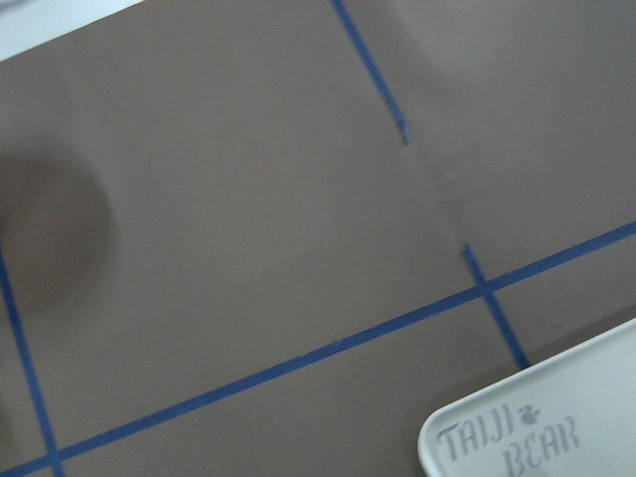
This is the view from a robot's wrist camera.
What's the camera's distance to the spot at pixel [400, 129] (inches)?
16.7 in.
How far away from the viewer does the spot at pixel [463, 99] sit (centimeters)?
42.4 cm.
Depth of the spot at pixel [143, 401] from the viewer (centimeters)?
39.9 cm.
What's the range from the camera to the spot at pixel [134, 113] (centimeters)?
45.1 cm.
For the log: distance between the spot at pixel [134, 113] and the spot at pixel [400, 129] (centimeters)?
25.7 cm.
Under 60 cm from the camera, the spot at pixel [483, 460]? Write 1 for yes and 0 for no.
1
